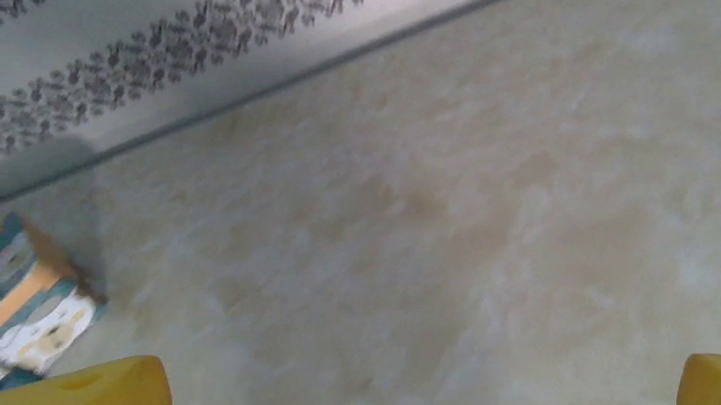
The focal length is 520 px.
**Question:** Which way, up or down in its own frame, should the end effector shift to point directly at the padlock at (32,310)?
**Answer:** Down

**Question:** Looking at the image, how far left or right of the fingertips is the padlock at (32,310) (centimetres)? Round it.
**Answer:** Left: 31 centimetres

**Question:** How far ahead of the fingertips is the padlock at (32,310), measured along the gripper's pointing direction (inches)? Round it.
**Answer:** 10 inches

